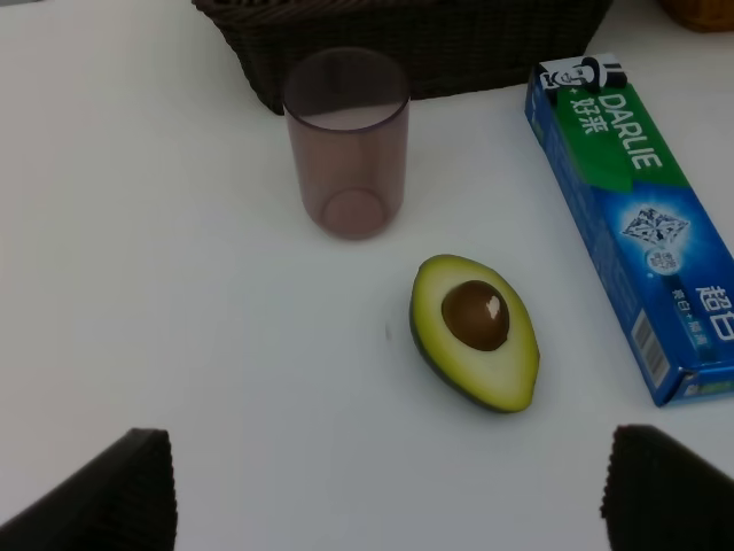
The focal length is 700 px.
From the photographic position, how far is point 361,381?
0.373 m

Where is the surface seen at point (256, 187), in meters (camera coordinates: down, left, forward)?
(-0.054, 0.071, 0.451)

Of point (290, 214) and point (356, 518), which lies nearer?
point (356, 518)

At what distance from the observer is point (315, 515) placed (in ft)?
1.102

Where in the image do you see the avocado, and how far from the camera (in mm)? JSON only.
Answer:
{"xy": [473, 332], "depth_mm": 347}

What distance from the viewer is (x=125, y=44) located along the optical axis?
0.540 meters

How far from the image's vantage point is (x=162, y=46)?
53.7 centimetres

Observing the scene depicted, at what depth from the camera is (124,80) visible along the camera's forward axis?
0.513 meters

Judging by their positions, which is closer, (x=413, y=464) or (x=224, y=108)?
(x=413, y=464)

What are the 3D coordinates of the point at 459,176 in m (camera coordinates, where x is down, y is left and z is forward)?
(-0.063, -0.062, 0.460)

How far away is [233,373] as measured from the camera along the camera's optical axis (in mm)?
374

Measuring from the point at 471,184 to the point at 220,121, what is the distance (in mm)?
180

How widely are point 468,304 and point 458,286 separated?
0.013m

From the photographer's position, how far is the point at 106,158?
0.464 metres

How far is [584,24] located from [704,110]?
11.0 cm

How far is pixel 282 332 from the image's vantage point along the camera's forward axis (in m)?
0.389

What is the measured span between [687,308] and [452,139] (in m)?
0.197
